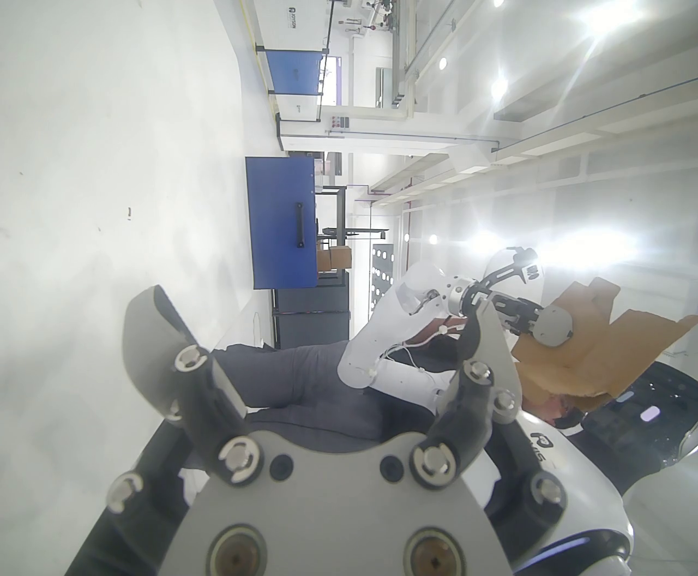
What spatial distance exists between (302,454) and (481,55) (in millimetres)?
6380

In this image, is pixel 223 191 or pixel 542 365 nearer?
pixel 542 365

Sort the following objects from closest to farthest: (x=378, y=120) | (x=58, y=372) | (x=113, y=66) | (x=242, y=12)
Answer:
(x=58, y=372)
(x=113, y=66)
(x=242, y=12)
(x=378, y=120)

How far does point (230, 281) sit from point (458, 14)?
6.171 meters

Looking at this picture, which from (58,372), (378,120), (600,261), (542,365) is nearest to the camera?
(58,372)

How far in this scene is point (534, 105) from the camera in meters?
4.093

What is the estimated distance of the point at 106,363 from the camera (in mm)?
191

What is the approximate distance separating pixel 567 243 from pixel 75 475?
5911mm

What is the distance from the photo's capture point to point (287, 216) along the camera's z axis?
787 mm

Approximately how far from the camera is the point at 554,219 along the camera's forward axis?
4.456 m

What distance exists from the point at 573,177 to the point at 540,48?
6.597ft

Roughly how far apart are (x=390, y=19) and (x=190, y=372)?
25.522 ft

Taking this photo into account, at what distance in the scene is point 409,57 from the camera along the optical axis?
513.8 centimetres

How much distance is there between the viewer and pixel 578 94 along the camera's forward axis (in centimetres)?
344.7

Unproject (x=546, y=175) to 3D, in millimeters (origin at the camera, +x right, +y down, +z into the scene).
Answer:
(3686, -1984, 4441)

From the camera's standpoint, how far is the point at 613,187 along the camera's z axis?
360.9 cm

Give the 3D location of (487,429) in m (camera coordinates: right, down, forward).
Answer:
(0.041, 0.039, 0.070)

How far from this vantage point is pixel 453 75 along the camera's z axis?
4.893m

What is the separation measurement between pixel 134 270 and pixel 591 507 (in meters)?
0.660

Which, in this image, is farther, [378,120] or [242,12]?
[378,120]

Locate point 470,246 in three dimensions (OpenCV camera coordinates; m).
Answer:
(3.045, -0.945, 5.978)

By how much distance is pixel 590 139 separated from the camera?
364.8cm

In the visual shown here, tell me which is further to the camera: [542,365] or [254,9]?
[254,9]
